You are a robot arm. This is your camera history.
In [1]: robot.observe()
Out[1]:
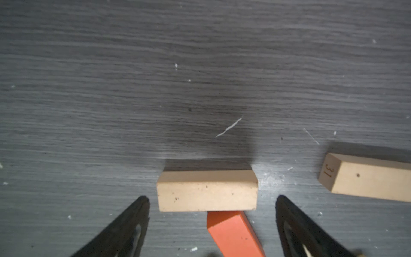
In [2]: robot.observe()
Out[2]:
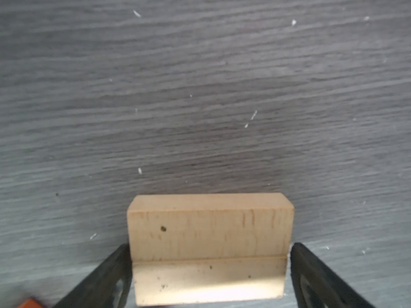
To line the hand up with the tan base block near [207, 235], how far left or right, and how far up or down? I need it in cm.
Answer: Correction is 0.0 centimeters to the right and 2.0 centimeters up.
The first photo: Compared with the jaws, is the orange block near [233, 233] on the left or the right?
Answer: I'd say right.
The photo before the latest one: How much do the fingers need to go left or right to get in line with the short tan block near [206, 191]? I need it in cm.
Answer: 0.1 centimeters to the left or so.
